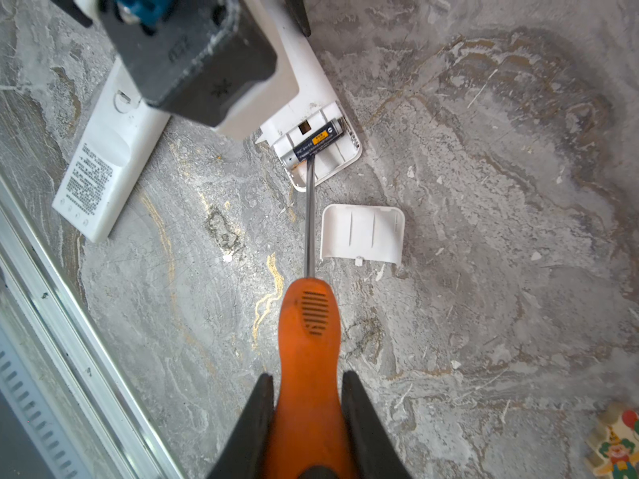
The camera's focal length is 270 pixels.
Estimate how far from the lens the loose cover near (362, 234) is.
approximately 19.0 cm
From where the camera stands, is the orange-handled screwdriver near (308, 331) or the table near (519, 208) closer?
the orange-handled screwdriver
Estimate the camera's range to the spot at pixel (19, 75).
approximately 21.3 cm
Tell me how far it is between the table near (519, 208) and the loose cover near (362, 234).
approximately 10.2 cm
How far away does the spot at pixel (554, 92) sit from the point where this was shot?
approximately 17.2 cm
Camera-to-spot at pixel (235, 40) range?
approximately 5.8 cm
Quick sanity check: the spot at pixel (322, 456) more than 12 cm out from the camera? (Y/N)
N
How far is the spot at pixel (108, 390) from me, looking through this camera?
approximately 24.0 cm
